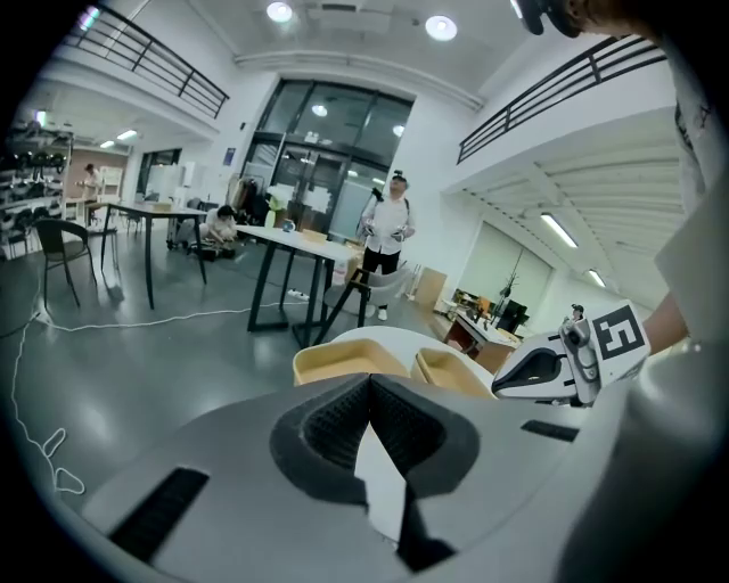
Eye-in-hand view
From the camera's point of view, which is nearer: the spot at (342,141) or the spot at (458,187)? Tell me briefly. The spot at (458,187) is closer to the camera.
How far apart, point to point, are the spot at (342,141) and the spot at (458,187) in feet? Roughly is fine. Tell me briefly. Estimated: 9 feet.
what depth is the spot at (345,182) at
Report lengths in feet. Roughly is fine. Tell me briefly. The spot at (345,182) sits about 11 feet away.
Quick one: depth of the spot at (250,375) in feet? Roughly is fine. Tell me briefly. 3 feet.
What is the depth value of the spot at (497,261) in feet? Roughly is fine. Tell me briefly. I'd say 12 feet.
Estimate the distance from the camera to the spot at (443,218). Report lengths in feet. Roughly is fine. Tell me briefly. About 11 feet from the camera.
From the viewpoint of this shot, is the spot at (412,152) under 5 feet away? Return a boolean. False
